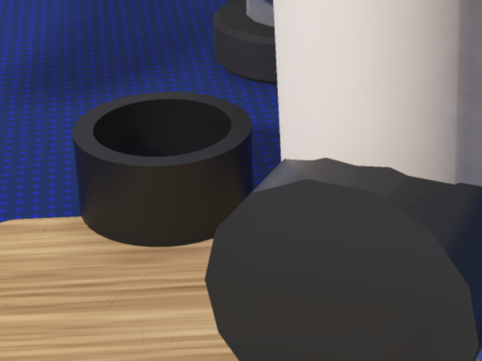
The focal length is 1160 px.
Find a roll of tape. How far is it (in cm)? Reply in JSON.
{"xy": [162, 184], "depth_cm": 59.9}
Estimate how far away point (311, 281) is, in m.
0.33
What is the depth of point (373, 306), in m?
0.32
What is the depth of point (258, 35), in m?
0.80
